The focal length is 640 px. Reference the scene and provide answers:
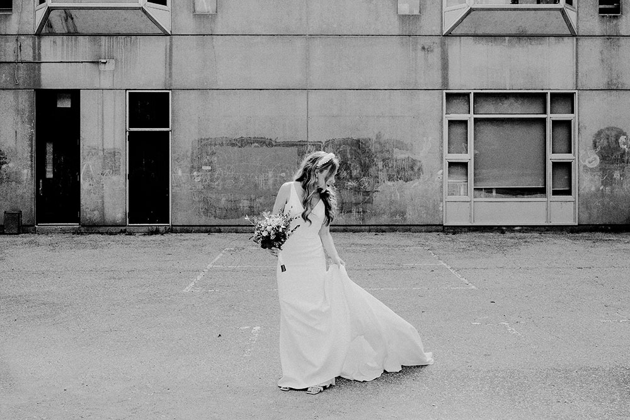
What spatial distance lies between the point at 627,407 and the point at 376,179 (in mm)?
12514

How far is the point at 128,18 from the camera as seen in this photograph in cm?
1636

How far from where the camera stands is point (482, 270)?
36.8 ft

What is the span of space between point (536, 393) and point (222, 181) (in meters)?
12.8

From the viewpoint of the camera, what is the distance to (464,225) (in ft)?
55.9

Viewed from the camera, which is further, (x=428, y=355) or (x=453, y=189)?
(x=453, y=189)

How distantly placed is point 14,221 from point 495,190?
12.7 metres

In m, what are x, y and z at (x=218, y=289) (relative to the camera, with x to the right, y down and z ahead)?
(-1.42, 1.18, 9.47)

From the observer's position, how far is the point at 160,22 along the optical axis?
54.1 feet

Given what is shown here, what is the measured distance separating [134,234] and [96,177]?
1.85m

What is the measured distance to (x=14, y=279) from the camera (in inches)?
409

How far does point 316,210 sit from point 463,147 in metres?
12.3

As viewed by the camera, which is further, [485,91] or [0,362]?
[485,91]

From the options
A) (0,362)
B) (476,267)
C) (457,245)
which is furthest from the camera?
(457,245)

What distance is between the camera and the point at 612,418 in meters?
4.46

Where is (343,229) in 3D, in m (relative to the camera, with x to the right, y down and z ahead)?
(0.76, 0.52, 16.97)

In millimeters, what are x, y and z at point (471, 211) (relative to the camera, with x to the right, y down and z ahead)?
(4163, 34, 17000)

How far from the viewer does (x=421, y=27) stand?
1697 cm

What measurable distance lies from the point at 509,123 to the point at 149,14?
32.2 feet

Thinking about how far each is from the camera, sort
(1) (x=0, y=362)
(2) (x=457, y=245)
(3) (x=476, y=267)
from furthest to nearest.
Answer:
(2) (x=457, y=245)
(3) (x=476, y=267)
(1) (x=0, y=362)

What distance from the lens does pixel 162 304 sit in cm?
844

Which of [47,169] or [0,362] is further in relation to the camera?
[47,169]

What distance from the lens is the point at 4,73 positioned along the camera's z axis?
55.3 ft
